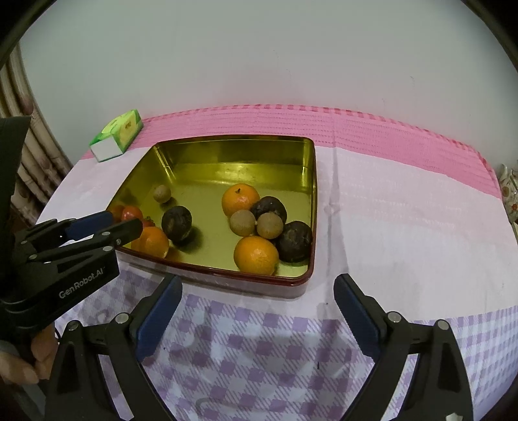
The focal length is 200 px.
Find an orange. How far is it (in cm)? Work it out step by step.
Pixel: (256, 255)
Opposite edges: (234, 251), (278, 258)
Size in pixels = sqrt((278 - 234)**2 + (258 - 251)**2) = 45 px
Real size ~ 3.9 cm
Distance from the camera = focal length * real size / size in pixels = 200 * 3.9 / 45 = 17.3 cm
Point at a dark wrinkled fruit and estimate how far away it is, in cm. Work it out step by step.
Pixel: (294, 242)
Opposite edges: (293, 221), (293, 262)
Size in pixels = 262 - 221 = 41 px
Real size ~ 3.7 cm
Distance from the camera = focal length * real size / size in pixels = 200 * 3.7 / 41 = 18.0 cm
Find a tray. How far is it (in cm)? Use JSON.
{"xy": [198, 168], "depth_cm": 28.5}
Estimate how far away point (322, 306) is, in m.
0.159
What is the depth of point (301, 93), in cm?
35.6
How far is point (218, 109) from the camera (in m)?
0.406
